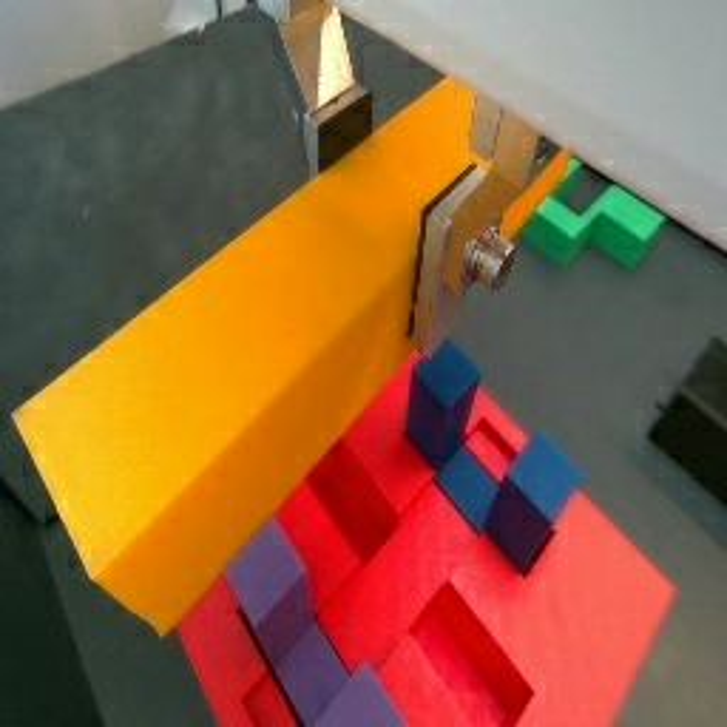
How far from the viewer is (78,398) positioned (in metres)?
0.10

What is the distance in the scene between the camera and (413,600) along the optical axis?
268 millimetres

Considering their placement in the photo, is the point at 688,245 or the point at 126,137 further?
the point at 688,245

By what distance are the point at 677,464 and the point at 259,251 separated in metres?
0.38

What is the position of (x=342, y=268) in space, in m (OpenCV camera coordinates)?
(-0.004, -0.021, 0.129)

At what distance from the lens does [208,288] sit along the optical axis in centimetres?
12.2

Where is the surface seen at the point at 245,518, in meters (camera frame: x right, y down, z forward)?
(-0.030, 0.031, 0.122)

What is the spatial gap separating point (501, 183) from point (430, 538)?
8.17 inches

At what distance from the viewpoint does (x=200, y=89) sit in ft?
1.23

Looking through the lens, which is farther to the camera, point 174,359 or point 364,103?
point 364,103

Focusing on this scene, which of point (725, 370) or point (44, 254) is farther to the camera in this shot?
point (725, 370)

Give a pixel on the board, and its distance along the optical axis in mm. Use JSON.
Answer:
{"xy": [611, 597], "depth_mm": 259}

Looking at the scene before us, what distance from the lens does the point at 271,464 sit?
11.9 cm

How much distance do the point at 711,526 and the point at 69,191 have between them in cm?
52.3

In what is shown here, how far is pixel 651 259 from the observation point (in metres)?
0.48

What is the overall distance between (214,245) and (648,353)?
0.41m

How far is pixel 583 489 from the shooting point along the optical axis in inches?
13.79

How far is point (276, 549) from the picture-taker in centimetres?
21.5
